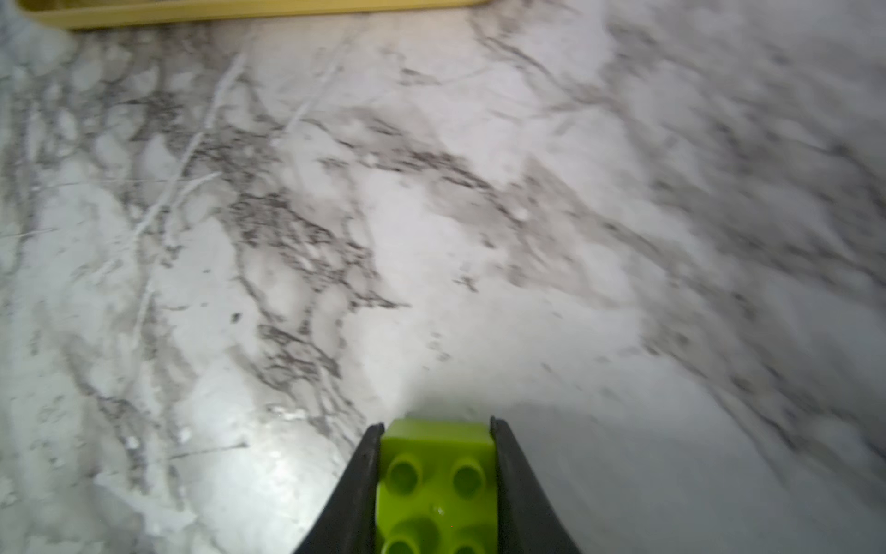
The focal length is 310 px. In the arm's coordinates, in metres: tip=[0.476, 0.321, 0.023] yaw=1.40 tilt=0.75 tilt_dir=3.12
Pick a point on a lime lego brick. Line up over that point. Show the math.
Lime lego brick: pixel (436, 479)
Where the gripper would land: (434, 445)
Gap right in the picture: about 0.003 m
Gap up in the picture: about -0.004 m
Picture right, in the arm's axes = (cos(yaw), sin(yaw)) = (cos(1.40), sin(1.40)) = (0.170, 0.985)
Picture up, in the arm's axes = (-sin(yaw), cos(yaw)) = (-0.985, 0.170)
Move = gap right * picture right + gap up * picture up = 0.003 * (0.170, 0.985) + (-0.004) * (-0.985, 0.170) = (0.004, 0.002) m
Target = tip + move = (0.476, 0.321) + (0.004, 0.002) = (0.480, 0.323) m
Distance to move = sqrt(0.004^2 + 0.002^2) = 0.004 m
Lined up already (within 0.02 m)? 0.004 < 0.02, so yes
